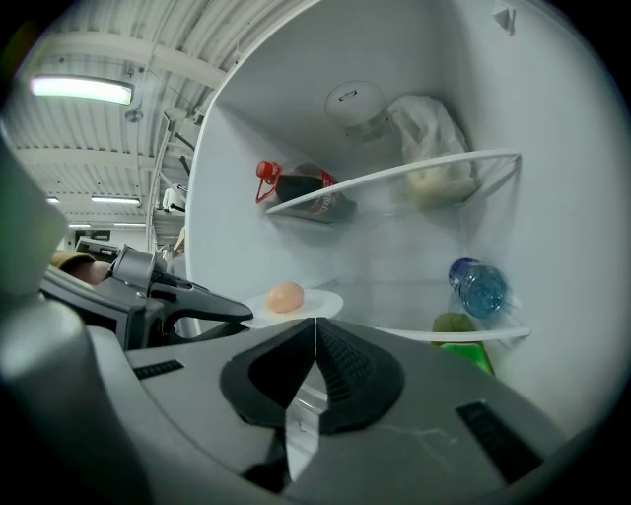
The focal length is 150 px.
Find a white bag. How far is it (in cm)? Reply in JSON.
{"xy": [430, 134], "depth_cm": 18.8}
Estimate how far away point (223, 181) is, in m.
0.224
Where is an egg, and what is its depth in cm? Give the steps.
Location: (286, 297)
Opposite edges: (267, 302), (303, 293)
Span in pixels = √((303 - 267)² + (302 - 293)²) = 37 px
Real span ≈ 4.9 cm
Distance from the camera = focal length · real span / span in pixels = 150 · 4.9 / 37 = 19.9 cm
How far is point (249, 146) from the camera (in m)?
0.262
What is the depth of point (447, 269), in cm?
31.9
